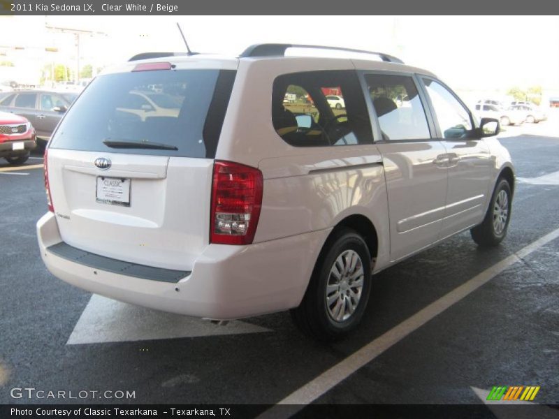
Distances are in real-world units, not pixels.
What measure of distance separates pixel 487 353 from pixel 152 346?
218 centimetres

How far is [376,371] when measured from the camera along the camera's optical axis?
3320 mm

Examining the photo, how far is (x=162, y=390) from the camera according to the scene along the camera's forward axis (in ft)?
10.1

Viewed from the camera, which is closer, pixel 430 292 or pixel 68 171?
pixel 68 171

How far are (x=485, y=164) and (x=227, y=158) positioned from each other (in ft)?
11.1

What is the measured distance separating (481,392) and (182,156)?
2.14m

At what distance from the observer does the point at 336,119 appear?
365 centimetres

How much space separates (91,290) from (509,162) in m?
4.54

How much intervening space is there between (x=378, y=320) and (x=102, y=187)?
2178mm

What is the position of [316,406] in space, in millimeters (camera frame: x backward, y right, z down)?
(-2955, 197, 1055)

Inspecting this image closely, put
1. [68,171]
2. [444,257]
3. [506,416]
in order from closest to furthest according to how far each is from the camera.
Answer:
[506,416] < [68,171] < [444,257]

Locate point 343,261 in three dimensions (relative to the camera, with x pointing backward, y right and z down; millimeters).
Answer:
(-3674, 426, 347)

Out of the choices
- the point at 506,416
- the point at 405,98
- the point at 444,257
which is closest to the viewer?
the point at 506,416

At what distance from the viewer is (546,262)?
5.59 m

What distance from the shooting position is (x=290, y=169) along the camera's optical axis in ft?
10.3

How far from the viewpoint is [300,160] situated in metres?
3.20

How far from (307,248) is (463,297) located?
6.40 feet

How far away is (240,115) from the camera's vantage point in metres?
3.00

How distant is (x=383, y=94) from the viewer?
4.13m

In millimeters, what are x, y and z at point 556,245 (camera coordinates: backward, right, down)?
(-6215, 3126, 406)

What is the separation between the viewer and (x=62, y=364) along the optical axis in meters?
3.34

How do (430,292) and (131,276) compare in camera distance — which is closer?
(131,276)
